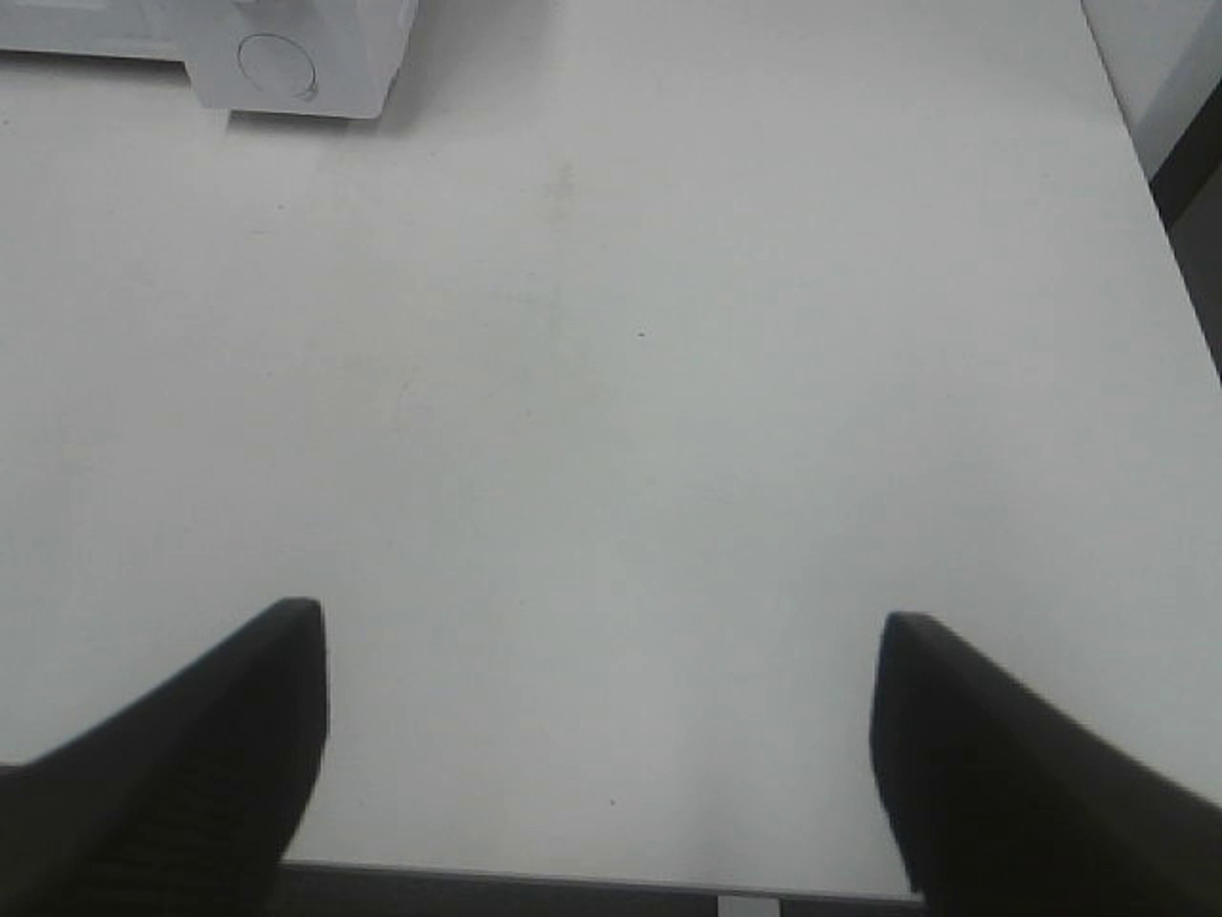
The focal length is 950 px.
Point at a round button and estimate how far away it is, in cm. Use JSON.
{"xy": [273, 62], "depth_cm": 45.1}
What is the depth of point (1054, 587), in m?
0.37
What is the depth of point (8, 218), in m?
0.46
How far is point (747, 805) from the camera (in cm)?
33.1
